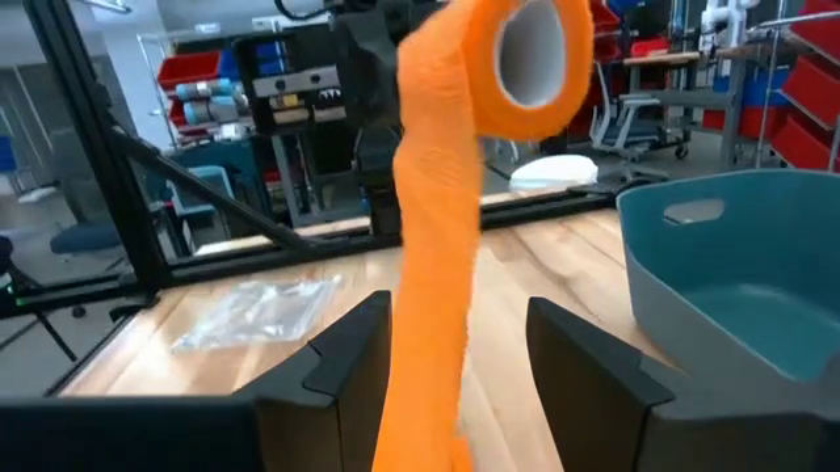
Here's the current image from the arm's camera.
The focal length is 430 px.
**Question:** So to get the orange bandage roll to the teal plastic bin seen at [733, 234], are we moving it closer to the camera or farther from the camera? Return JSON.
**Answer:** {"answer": "farther"}

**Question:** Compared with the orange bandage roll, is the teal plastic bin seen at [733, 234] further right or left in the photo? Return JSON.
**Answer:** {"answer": "right"}

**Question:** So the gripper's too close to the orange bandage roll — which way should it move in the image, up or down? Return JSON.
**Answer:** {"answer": "down"}

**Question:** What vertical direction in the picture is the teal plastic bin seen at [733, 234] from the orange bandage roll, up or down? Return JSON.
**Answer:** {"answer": "down"}

